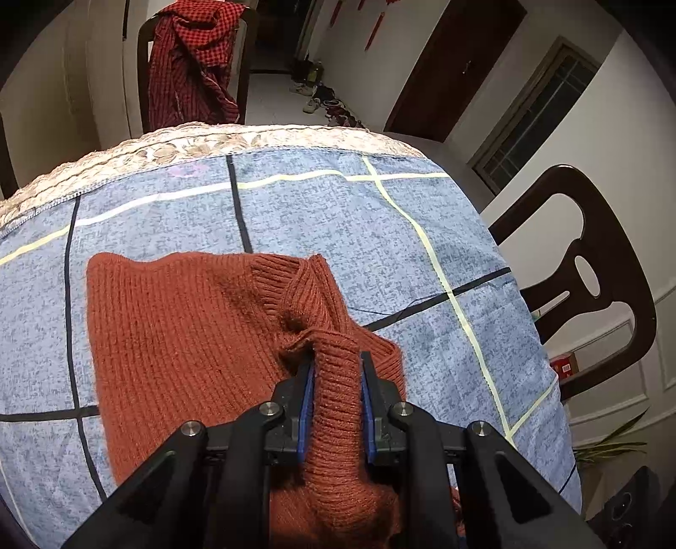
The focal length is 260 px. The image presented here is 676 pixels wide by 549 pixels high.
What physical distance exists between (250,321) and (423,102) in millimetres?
2508

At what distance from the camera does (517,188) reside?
1.03m

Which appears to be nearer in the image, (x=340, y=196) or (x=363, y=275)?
(x=363, y=275)

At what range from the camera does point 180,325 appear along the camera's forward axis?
0.12 meters

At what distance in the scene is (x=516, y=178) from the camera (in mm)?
1008

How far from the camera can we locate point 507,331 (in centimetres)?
22.7

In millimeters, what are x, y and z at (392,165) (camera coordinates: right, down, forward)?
(74, -158, 296)

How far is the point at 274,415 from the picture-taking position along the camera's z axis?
72 mm

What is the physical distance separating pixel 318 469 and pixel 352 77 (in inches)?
105.96

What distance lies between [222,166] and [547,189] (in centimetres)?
48.5

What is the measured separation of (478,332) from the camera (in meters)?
0.22

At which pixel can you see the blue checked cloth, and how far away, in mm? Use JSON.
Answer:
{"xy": [414, 236], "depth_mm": 243}

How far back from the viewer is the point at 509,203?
110.0 centimetres

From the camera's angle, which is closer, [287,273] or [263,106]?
[287,273]

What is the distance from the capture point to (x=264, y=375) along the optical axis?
0.12 metres

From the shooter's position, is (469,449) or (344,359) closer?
(469,449)

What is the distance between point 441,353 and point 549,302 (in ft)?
1.19

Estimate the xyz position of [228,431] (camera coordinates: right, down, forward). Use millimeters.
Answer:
(-33, 44, 68)

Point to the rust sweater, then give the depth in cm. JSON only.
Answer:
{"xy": [182, 333], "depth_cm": 12.1}
